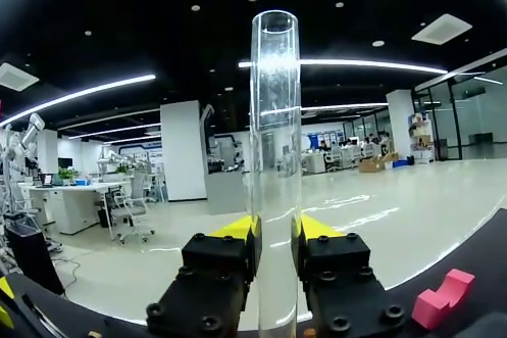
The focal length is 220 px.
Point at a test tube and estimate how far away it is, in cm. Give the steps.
Position in the image: (273, 53)
Opposite edges: (251, 192), (300, 192)
Apparent span = 300 - 251 = 49 px
Physical span: about 2.3 cm
Distance = focal length * physical span / apparent span = 220 * 2.3 / 49 = 10.3 cm
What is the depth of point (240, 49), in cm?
357.0
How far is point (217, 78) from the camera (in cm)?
438.0
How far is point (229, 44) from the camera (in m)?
3.380
